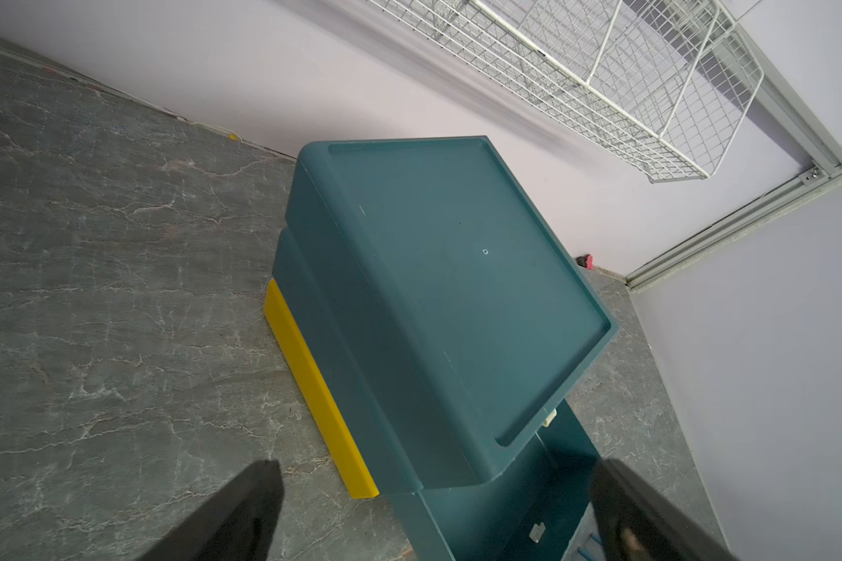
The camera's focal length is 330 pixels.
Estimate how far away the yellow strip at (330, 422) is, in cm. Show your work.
Physical span ≈ 19.7 cm
Opposite edges: (267, 291), (366, 497)
Apparent span = √((366 − 267)² + (497 − 291)²) = 229 px
Depth = focal length × physical span ÷ apparent span = 330 × 19.7 ÷ 229 = 28.4 cm
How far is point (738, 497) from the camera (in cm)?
60.3
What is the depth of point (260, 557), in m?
0.084
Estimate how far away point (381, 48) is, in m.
0.401
